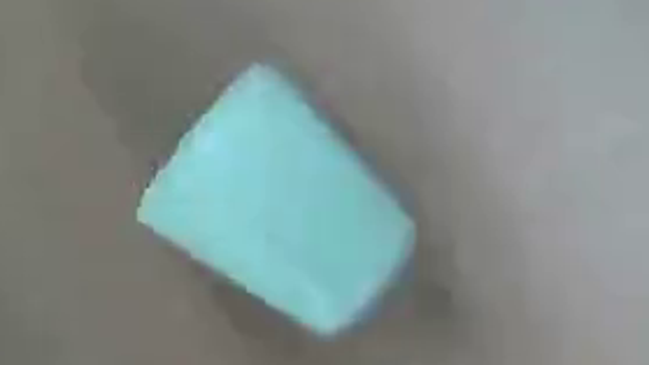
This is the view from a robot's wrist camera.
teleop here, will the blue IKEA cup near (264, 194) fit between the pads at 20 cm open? Yep.
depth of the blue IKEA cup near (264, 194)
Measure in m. 0.309
